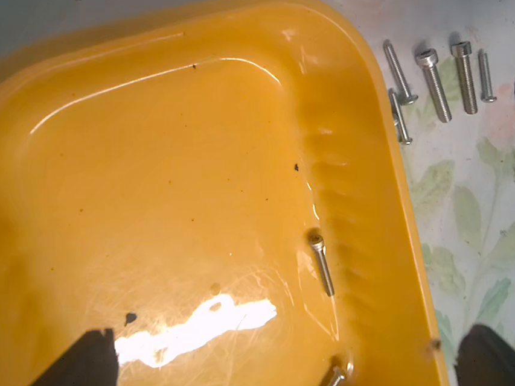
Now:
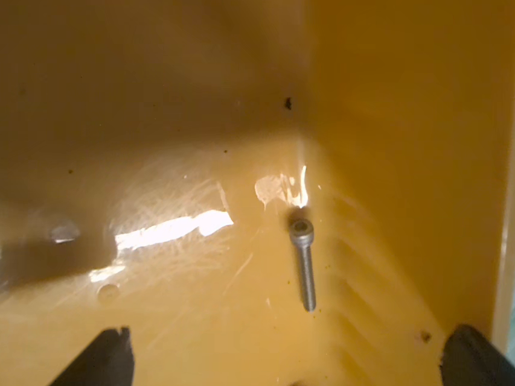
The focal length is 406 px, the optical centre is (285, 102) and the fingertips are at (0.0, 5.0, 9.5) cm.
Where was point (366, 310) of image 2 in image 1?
[367, 284]
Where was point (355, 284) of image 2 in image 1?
[357, 270]
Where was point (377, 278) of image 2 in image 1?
[370, 260]
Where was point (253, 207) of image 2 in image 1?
[287, 231]
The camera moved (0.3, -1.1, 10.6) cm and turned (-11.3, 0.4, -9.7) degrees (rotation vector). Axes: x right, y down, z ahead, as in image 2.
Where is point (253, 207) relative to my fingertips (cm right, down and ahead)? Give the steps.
Same point in image 1: (287, 231)
Lens distortion: small, but non-square pixels can throw off triangulation
Depth ≈ 13.2 cm
Right of the camera ≈ -1.0 cm
Down from the camera ≈ 3.2 cm
From the fingertips = (right, down, depth) - fingertips = (-1.0, 3.2, 13.2) - (0.0, 5.0, 9.5) = (-1.0, -1.8, 3.7) cm
Would closing now pinch that exact spot? no
